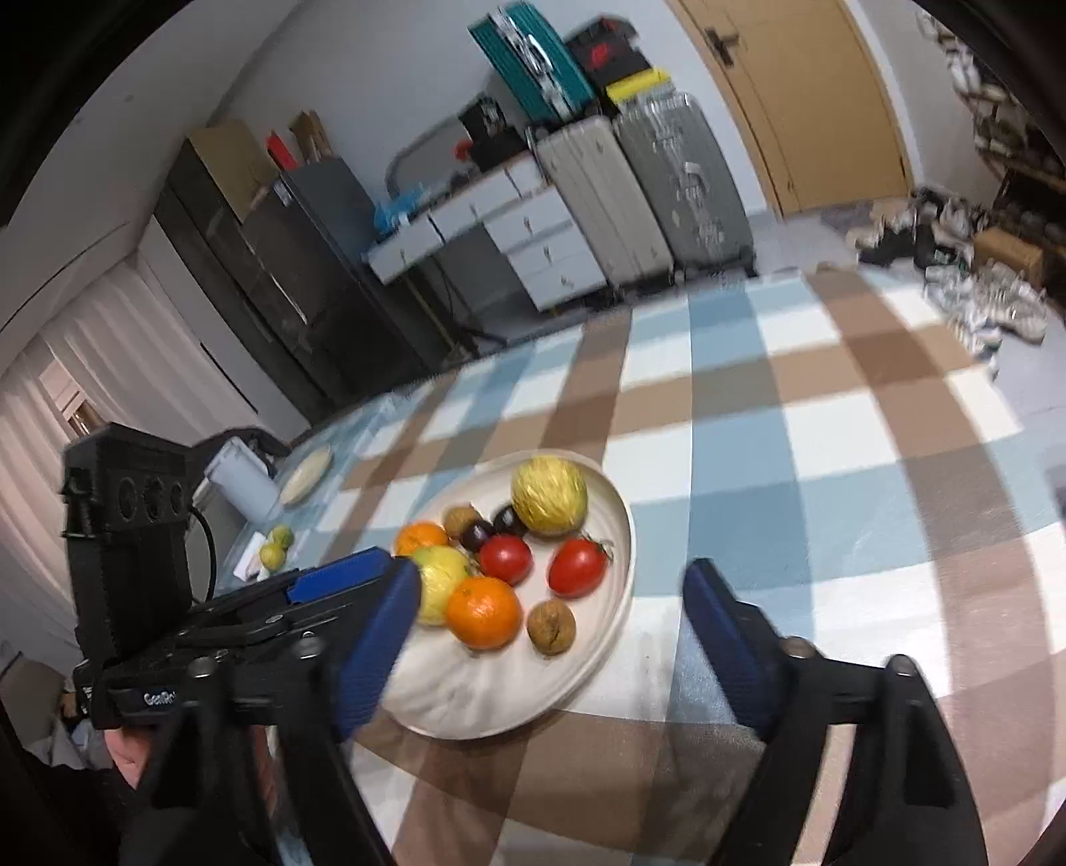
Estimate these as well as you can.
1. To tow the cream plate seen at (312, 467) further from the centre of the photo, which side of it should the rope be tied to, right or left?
left
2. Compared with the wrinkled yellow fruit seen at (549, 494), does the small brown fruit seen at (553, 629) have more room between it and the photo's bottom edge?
no
